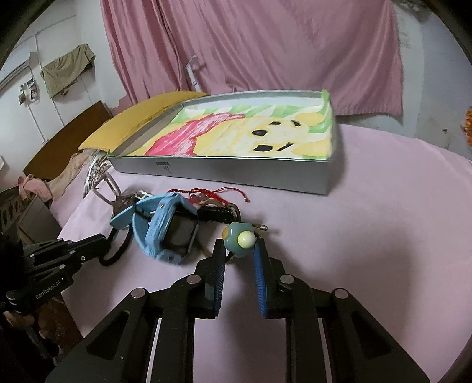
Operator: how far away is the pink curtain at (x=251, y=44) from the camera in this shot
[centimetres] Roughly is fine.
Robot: 90 centimetres
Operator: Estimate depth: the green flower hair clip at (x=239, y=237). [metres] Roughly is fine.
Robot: 0.10 metres
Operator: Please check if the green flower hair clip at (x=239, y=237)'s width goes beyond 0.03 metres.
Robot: no
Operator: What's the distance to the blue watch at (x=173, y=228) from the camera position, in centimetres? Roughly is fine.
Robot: 12 centimetres
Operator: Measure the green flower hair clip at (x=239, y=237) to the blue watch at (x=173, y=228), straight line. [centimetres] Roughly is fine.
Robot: 5 centimetres
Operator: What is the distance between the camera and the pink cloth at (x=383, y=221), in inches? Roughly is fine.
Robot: 4 inches
